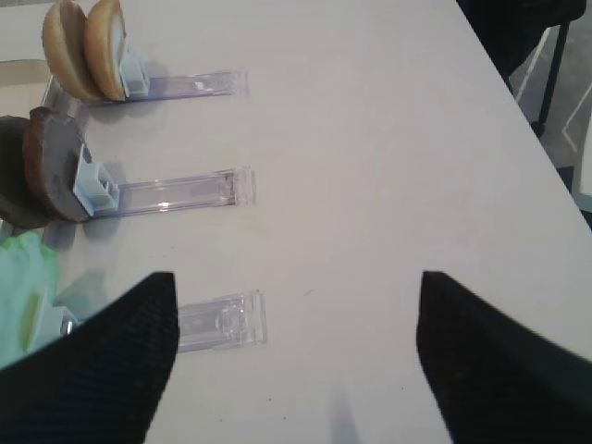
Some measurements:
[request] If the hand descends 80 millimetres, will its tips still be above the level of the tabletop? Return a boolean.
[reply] True
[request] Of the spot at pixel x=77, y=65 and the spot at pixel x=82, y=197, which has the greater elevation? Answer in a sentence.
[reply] It's the spot at pixel x=77, y=65.
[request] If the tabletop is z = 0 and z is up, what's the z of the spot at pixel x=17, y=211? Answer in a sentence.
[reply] It's 51 millimetres up.
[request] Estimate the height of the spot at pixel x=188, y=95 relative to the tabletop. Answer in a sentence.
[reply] It's 0 millimetres up.
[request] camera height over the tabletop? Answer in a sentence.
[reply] It's 312 millimetres up.
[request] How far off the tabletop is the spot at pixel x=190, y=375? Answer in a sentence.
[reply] Its height is 0 millimetres.
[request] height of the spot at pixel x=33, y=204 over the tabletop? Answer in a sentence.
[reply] Its height is 45 millimetres.
